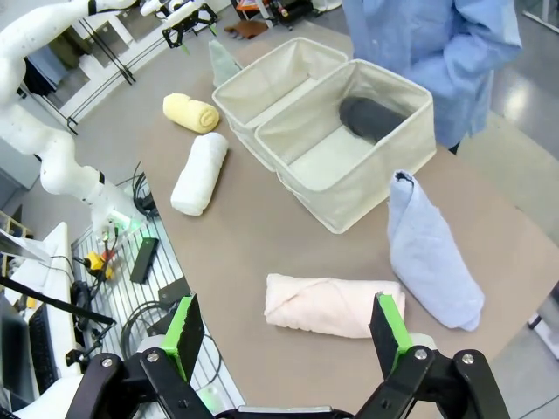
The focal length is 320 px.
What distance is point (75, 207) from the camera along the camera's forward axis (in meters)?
2.654

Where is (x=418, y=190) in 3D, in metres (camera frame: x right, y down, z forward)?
(0.172, -0.031, 0.368)

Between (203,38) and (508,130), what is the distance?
3.398 meters

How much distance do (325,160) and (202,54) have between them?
3127 millimetres

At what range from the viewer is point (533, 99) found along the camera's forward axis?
1503 mm

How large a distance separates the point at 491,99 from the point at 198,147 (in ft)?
6.131

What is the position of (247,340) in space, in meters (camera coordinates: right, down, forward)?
(-0.059, 0.225, 0.541)

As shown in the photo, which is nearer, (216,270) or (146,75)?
(216,270)

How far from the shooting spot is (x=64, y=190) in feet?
2.531

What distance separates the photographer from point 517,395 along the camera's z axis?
0.837 metres

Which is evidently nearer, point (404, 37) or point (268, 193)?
point (404, 37)

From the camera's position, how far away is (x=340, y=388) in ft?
1.463

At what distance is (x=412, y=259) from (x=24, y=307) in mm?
1361

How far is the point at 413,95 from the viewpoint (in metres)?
0.521

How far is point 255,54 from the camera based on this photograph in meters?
1.020

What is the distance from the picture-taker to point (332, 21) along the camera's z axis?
2606 millimetres

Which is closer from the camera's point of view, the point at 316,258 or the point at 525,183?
the point at 316,258

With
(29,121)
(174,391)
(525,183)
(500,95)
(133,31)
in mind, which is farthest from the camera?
(133,31)

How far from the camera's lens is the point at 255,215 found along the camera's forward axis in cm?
67.1

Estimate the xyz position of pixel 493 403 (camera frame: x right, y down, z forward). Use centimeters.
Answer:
(6.0, 5.3, 6.3)

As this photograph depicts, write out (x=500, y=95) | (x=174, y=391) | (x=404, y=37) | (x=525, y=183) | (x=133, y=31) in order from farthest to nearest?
(x=133, y=31) > (x=500, y=95) > (x=525, y=183) > (x=404, y=37) > (x=174, y=391)

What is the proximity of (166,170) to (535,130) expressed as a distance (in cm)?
198.1

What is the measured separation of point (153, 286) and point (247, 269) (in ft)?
1.345
